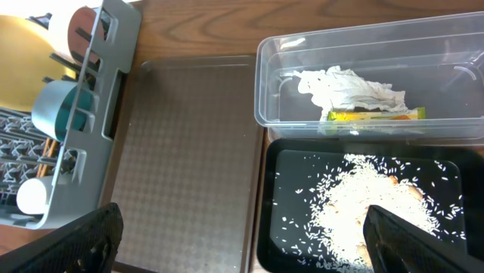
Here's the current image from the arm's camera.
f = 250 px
### Tell the distance of the fingers tips to the black tray at column 463, row 161. (in cm) Leave out the unit.
37.7

